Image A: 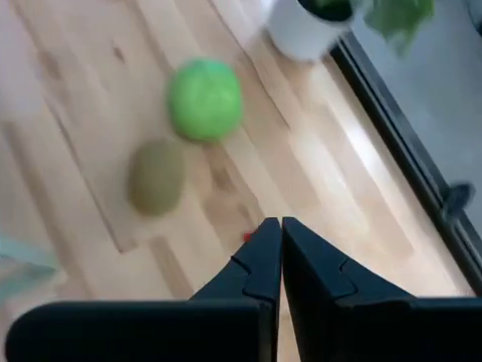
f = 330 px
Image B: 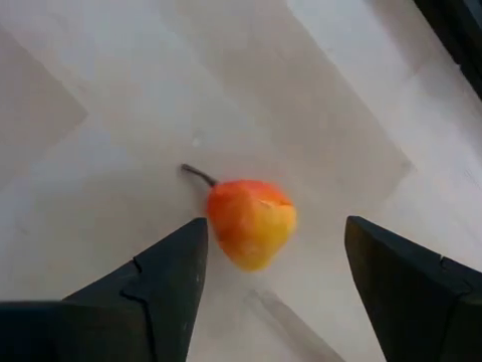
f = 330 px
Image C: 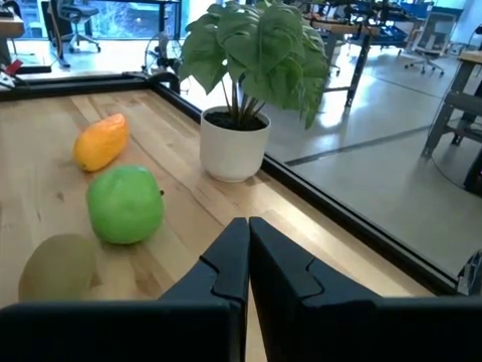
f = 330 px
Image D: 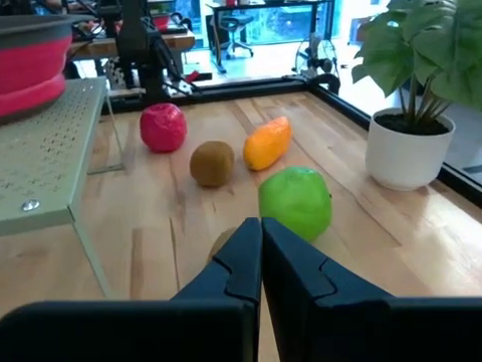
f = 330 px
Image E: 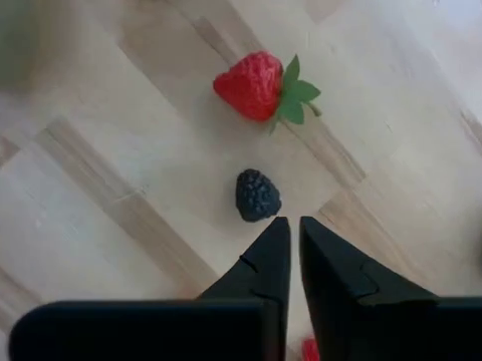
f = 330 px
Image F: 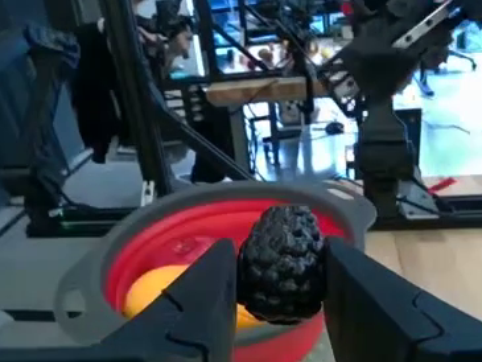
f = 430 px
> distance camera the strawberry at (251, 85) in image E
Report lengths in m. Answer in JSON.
{"answer_m": 0.148}
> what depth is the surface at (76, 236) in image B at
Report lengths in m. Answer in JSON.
{"answer_m": 0.123}
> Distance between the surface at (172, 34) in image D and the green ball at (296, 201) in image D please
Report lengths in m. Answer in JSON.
{"answer_m": 1.599}
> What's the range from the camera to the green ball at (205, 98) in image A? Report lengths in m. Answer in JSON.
{"answer_m": 0.299}
